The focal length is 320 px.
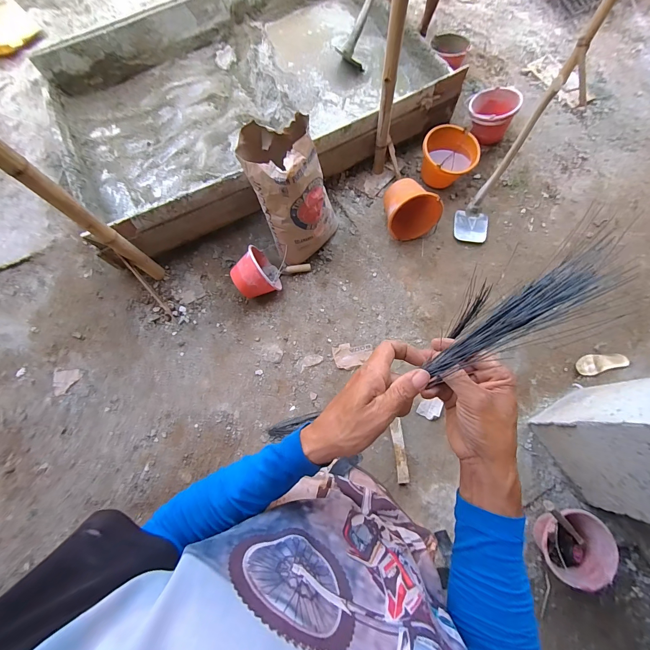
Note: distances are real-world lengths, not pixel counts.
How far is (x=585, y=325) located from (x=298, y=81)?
78.97 inches

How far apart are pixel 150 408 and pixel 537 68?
290.9 cm

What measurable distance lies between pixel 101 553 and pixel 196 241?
1.539 metres

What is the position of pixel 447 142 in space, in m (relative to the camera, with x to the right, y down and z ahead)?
(0.596, -0.890, 1.541)

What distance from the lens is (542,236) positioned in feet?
5.332

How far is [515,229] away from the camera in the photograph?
163.0cm

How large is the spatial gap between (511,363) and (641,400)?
476 mm

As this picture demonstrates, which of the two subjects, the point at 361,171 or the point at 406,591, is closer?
the point at 406,591

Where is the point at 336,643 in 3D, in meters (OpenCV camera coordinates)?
(0.009, 0.236, 0.234)

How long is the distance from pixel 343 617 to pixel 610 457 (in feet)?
3.772

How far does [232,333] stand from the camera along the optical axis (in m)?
1.537

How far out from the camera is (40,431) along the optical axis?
1473 millimetres

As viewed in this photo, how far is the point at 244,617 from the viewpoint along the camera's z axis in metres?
0.209

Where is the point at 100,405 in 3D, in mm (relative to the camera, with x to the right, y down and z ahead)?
(-1052, 377, 1478)

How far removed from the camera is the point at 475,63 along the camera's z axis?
2015mm

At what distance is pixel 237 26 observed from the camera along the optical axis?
195.6 centimetres

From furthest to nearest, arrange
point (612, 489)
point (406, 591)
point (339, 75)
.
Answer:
point (339, 75), point (612, 489), point (406, 591)

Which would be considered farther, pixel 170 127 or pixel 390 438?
pixel 170 127

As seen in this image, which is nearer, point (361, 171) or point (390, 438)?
point (390, 438)

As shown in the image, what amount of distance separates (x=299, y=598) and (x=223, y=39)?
107.28 inches

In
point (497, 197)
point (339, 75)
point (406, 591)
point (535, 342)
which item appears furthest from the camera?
point (339, 75)

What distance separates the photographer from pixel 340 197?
170.2cm

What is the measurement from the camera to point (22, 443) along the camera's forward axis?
1.484m
